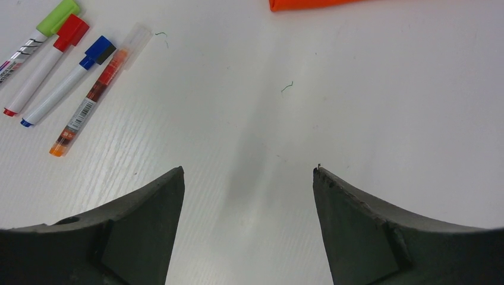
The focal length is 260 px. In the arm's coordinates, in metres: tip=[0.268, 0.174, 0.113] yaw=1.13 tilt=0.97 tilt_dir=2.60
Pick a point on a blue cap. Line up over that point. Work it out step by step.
Blue cap: at (102, 48)
Going straight down, the gripper lands at: (233, 168)
Offset right in the picture ≈ -0.119 m
Offset up in the picture ≈ 0.106 m
Picture right, in the arm's axes = (cos(yaw), sin(yaw)) = (cos(1.13), sin(1.13)) = (0.427, 0.904)
Picture up, in the arm's axes = (-sin(yaw), cos(yaw)) = (-0.904, 0.427)
Move = offset right × picture right + offset up × picture up = -0.119 × (0.427, 0.904) + 0.106 × (-0.904, 0.427) = (-0.147, -0.062) m
Goal = tip + move = (0.268, 0.174) + (-0.147, -0.062) = (0.121, 0.112) m
Distance to move = √((-0.147)² + (-0.062)²) = 0.160 m
Lined up already (within 0.02 m)? 0.160 ≥ 0.02, so no
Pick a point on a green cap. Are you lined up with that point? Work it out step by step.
Green cap: at (49, 26)
Going straight down, the gripper lands at: (233, 168)
Offset right in the picture ≈ -0.165 m
Offset up in the picture ≈ 0.125 m
Picture right, in the arm's axes = (cos(yaw), sin(yaw)) = (cos(1.13), sin(1.13)) = (0.427, 0.904)
Picture up, in the arm's axes = (-sin(yaw), cos(yaw)) = (-0.904, 0.427)
Move = offset right × picture right + offset up × picture up = -0.165 × (0.427, 0.904) + 0.125 × (-0.904, 0.427) = (-0.183, -0.096) m
Goal = tip + move = (0.268, 0.174) + (-0.183, -0.096) = (0.085, 0.078) m
Distance to move = √((-0.183)² + (-0.096)²) = 0.207 m
Lined up (within 0.02 m)? 0.207 ≥ 0.02, so no
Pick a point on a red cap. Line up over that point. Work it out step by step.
Red cap: at (72, 31)
Going straight down, the gripper lands at: (233, 168)
Offset right in the picture ≈ -0.145 m
Offset up in the picture ≈ 0.122 m
Picture right, in the arm's axes = (cos(yaw), sin(yaw)) = (cos(1.13), sin(1.13)) = (0.427, 0.904)
Picture up, in the arm's axes = (-sin(yaw), cos(yaw)) = (-0.904, 0.427)
Move = offset right × picture right + offset up × picture up = -0.145 × (0.427, 0.904) + 0.122 × (-0.904, 0.427) = (-0.172, -0.079) m
Goal = tip + move = (0.268, 0.174) + (-0.172, -0.079) = (0.096, 0.095) m
Distance to move = √((-0.172)² + (-0.079)²) = 0.189 m
Lined up already (within 0.02 m)? 0.189 ≥ 0.02, so no
